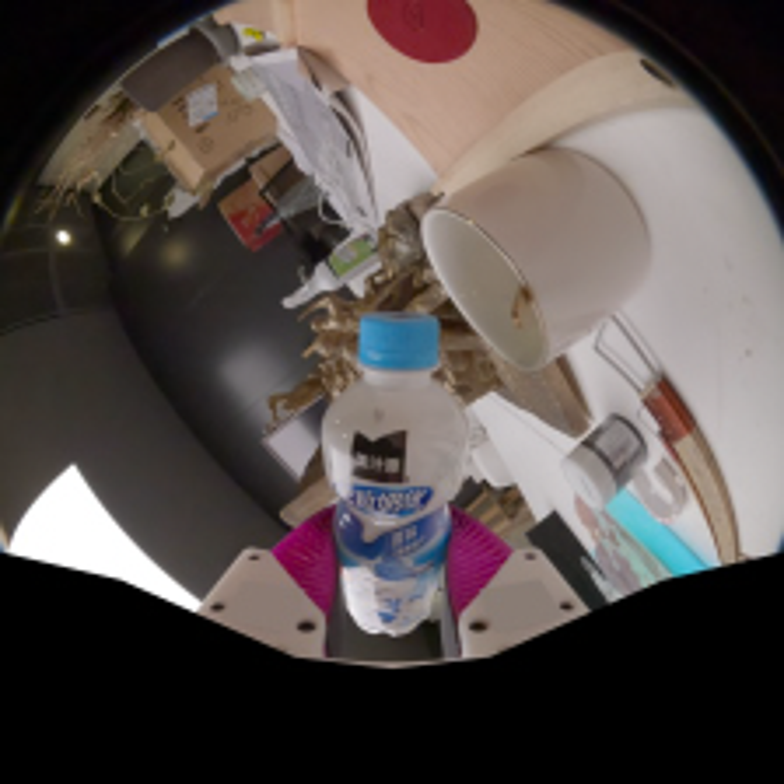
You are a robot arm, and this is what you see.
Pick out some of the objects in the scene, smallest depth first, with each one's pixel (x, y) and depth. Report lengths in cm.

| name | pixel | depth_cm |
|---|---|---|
| white mug | [540, 250] | 8.0 |
| driftwood piece | [400, 243] | 24.5 |
| driftwood piece | [435, 292] | 26.1 |
| driftwood piece | [330, 341] | 31.5 |
| driftwood piece | [316, 498] | 39.9 |
| driftwood piece | [316, 467] | 46.7 |
| driftwood piece | [309, 390] | 55.1 |

